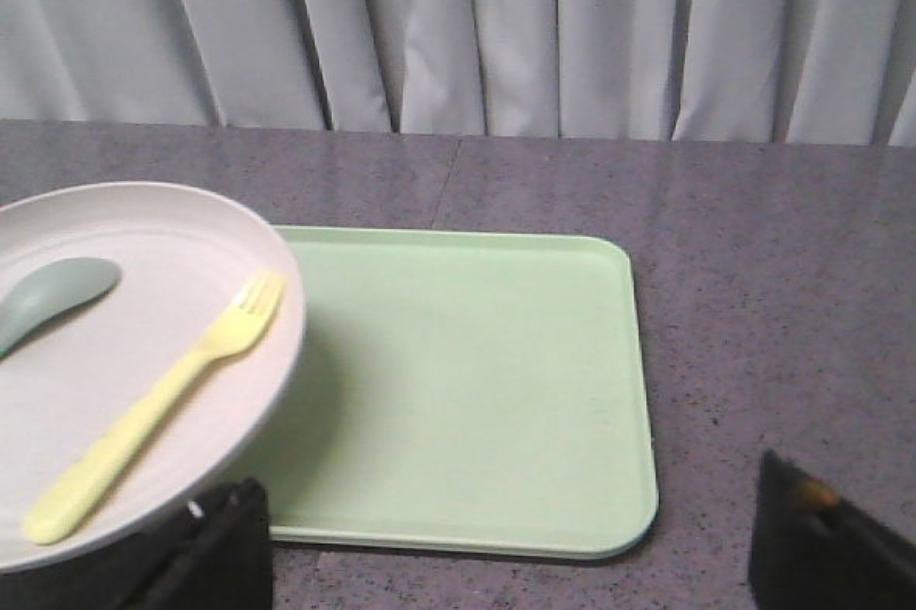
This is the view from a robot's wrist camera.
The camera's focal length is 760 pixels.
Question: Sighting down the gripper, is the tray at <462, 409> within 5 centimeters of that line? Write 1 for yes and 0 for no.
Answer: 0

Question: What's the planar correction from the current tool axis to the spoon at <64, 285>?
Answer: Shift 24.6 centimeters to the left and 6.2 centimeters down.

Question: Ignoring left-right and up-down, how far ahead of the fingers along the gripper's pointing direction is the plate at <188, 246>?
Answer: About 33.5 centimeters.

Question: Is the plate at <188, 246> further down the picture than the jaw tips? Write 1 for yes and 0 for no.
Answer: 0.

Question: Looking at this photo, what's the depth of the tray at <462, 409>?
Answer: About 41.2 centimeters.

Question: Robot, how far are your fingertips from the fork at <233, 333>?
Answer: Something like 31.7 centimeters.

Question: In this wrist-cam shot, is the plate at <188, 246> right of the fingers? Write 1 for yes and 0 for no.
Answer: 0

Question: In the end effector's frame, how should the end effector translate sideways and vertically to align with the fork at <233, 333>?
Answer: Aligning the claw with the fork at <233, 333> in the gripper's frame takes 14.0 centimeters to the left and 7.5 centimeters down.

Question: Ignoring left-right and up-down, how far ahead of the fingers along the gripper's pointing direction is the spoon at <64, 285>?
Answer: 31.4 centimeters along the approach axis.

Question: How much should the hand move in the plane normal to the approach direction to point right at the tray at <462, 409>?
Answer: To center the tray at <462, 409> on the tool axis, the gripper moves 2.0 centimeters to the left and 11.8 centimeters down.

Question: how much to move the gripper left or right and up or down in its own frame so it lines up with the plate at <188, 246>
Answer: To center the plate at <188, 246> on the tool axis, the gripper moves 18.2 centimeters to the left and 4.5 centimeters down.

